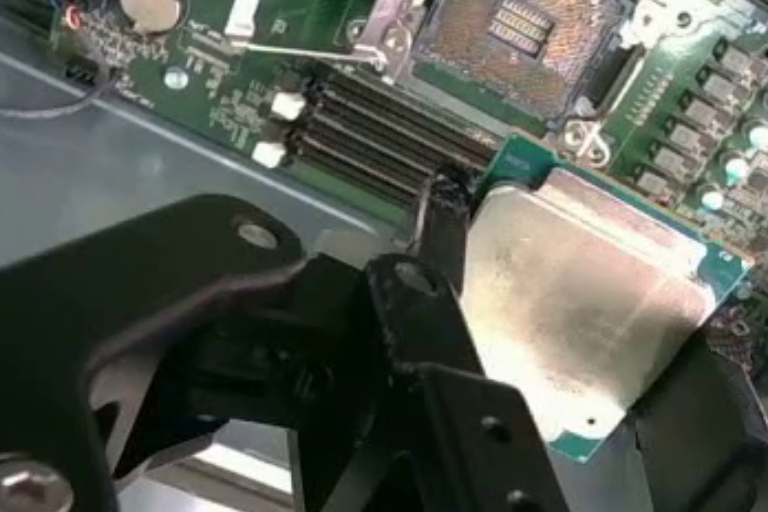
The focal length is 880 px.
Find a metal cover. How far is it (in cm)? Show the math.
Location: (583, 294)
Opposite edges: (477, 216), (661, 371)
Apparent span = sqrt((661 - 477)^2 + (371 - 216)^2) = 241 px
Physical span ≈ 4.2 cm
Distance from the camera = focal length * physical span / apparent span = 880 * 4.2 / 241 = 15.3 cm
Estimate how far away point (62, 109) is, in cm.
28.9
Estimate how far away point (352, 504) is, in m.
0.099
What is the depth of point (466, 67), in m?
0.303
